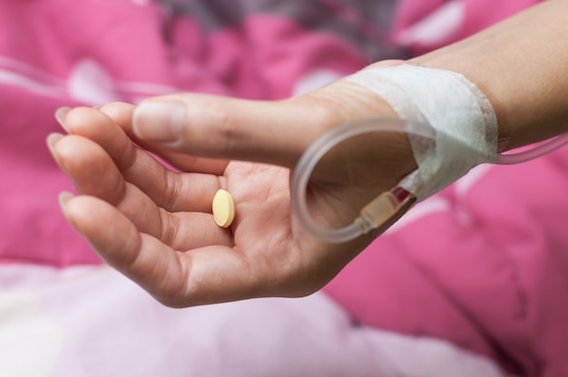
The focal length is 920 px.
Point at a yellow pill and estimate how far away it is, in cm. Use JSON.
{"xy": [223, 208], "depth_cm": 38.6}
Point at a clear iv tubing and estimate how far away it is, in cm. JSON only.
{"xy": [319, 152], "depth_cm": 33.5}
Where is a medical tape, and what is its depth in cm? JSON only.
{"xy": [444, 117], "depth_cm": 36.7}
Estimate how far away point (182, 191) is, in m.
0.403
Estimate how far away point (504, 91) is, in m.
0.412
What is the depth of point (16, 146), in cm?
51.6
